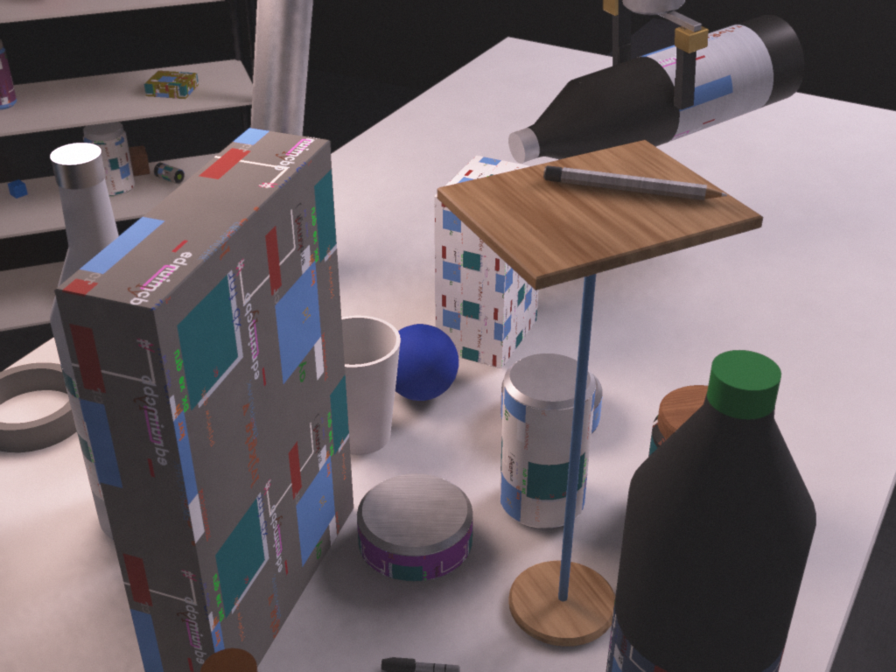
Taking depth into account, the bottle at x=714, y=535 and the pencil at x=631, y=183 are 205 millimeters apart.
Looking through the camera, the pencil at x=631, y=183 is about 604 millimeters away.
The camera depth at the point at x=640, y=293 is 1118 millimeters.
The distance from the camera to the point at x=584, y=114 is 1032 millimeters.
